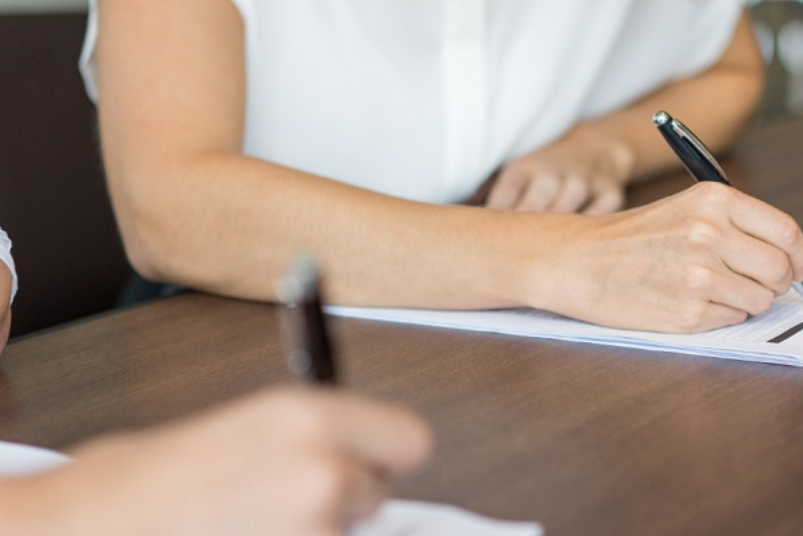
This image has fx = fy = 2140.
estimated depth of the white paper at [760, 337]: 1.045 m.
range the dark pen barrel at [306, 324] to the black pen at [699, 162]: 0.453 m.
